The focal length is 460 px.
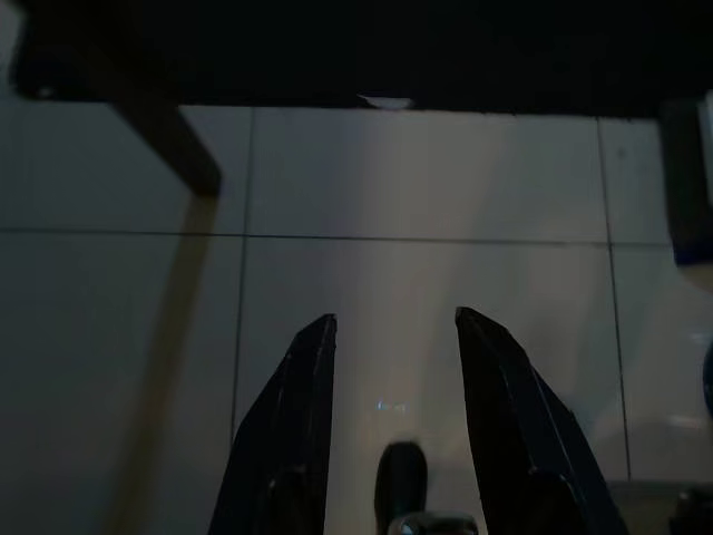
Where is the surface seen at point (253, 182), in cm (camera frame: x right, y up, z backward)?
(-17.6, 14.3, -76.3)

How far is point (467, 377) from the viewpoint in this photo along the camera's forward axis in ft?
0.344

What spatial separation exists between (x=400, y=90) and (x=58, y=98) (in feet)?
2.059

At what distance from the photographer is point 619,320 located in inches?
28.12

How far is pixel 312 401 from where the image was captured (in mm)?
80

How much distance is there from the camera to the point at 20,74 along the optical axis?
839 mm

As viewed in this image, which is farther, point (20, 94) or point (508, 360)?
point (20, 94)

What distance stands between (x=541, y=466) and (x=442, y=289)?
26.09 inches

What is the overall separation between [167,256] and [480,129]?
58.2 cm

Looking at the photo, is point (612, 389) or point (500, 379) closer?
point (500, 379)

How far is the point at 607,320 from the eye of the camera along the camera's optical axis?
0.714 metres

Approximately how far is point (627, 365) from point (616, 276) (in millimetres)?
140

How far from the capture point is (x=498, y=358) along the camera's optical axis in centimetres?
8.6

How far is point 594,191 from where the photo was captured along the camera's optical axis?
30.27 inches

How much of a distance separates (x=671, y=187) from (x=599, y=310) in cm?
25.5

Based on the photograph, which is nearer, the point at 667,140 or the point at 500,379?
the point at 500,379

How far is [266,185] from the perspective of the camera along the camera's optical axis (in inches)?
30.01

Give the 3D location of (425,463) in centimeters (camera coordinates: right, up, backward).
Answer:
(9.8, -28.6, -65.8)

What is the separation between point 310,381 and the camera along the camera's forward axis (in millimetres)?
84

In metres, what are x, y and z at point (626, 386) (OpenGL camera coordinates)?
(0.415, -0.184, -0.690)
